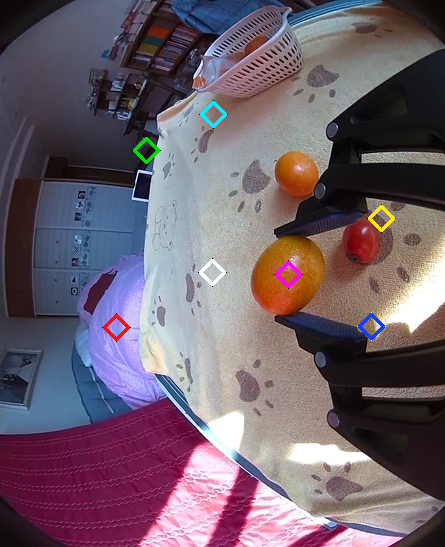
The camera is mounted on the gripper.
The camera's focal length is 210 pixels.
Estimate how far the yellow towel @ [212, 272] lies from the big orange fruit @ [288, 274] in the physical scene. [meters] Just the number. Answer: 0.175
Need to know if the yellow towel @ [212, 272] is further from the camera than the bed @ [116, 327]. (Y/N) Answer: N.
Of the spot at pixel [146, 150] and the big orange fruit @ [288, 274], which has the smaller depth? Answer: big orange fruit @ [288, 274]
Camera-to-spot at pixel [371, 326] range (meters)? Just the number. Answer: 0.124
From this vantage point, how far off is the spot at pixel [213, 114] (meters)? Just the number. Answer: 0.284
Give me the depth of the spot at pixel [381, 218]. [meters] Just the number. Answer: 0.119
